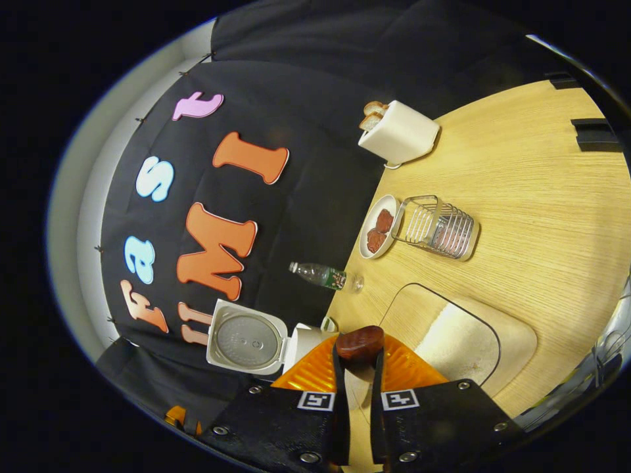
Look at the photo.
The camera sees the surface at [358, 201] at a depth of 784 mm.
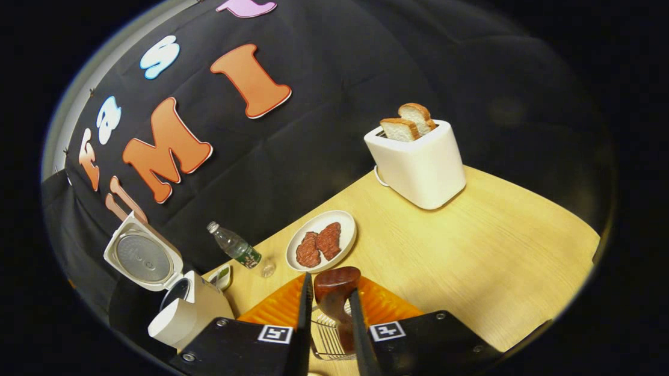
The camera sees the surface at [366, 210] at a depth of 470 mm.
